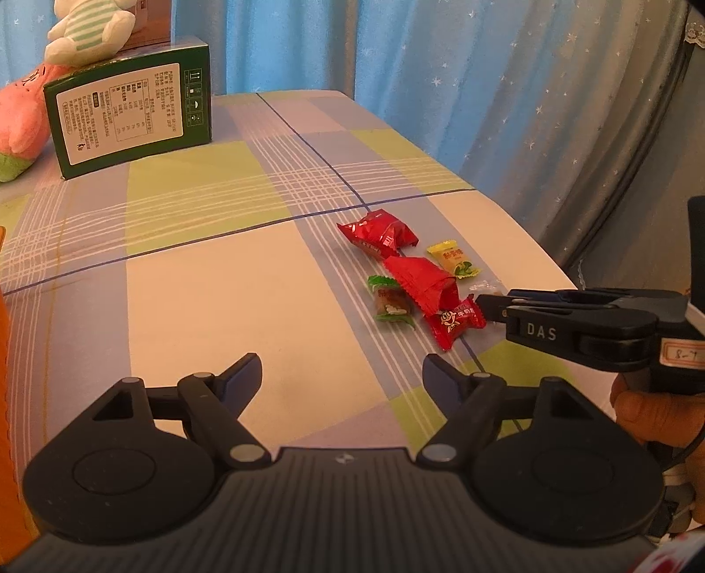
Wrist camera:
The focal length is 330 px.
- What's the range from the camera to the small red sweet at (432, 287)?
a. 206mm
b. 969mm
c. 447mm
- a
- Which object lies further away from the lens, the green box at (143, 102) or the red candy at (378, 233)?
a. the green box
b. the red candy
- a
